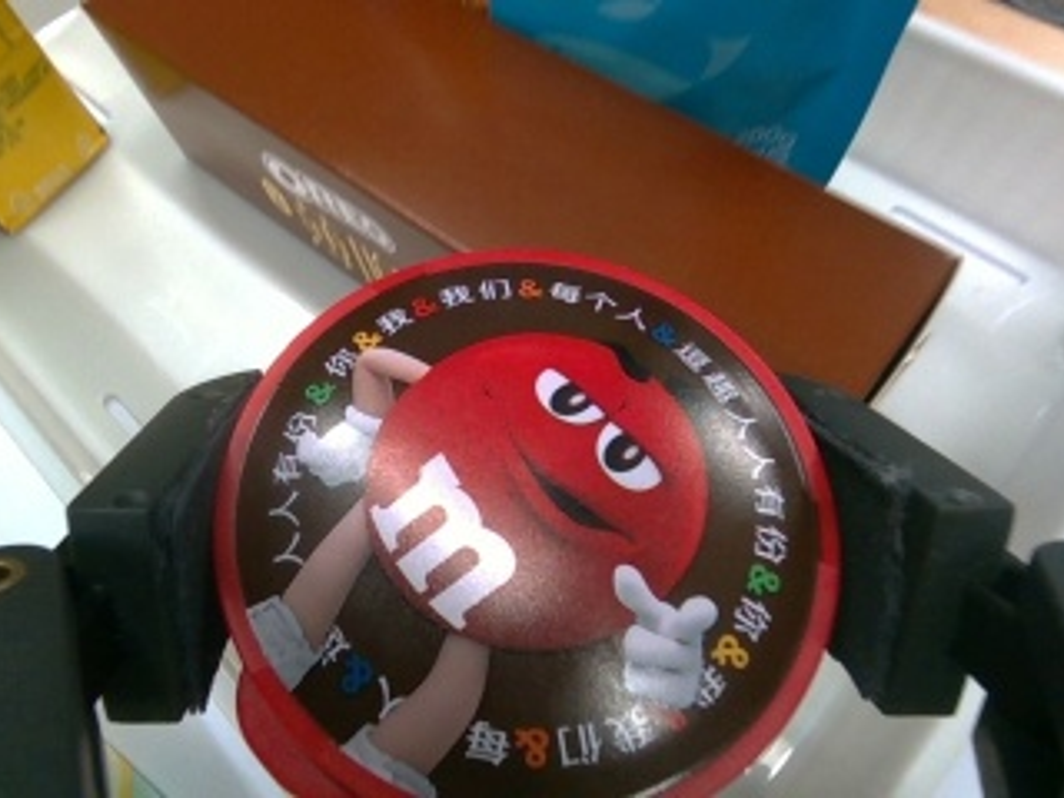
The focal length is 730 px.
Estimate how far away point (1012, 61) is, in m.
0.157
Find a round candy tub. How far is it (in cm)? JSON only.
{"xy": [527, 536], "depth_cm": 7.4}
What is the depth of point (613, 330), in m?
0.084
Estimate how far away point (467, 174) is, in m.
0.133
